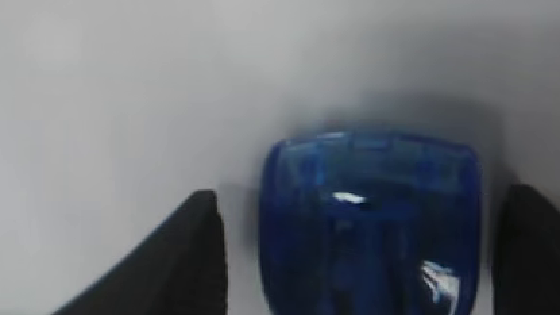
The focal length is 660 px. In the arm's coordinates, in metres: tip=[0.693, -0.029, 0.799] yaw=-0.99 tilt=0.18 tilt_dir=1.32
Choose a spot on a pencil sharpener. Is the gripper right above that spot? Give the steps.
Pencil sharpener: at (371, 257)
Going straight down, the gripper lands at: (356, 206)
Offset right in the picture: about 0.004 m
Offset up in the picture: about -0.001 m
Picture right, in the arm's axes = (cos(yaw), sin(yaw)) = (cos(-0.99), sin(-0.99)) = (0.549, -0.836)
Picture up, in the arm's axes = (-sin(yaw), cos(yaw)) = (0.836, 0.549)
Move = offset right * picture right + offset up * picture up = 0.004 * (0.549, -0.836) + (-0.001) * (0.836, 0.549) = (0.001, -0.004) m
New position = tip + move = (0.693, -0.029) + (0.001, -0.004) = (0.694, -0.033) m
Length of the move = sqrt(0.001^2 + (-0.004)^2) = 0.004 m
Lined up (within 0.02 m)? 0.004 < 0.02, so yes
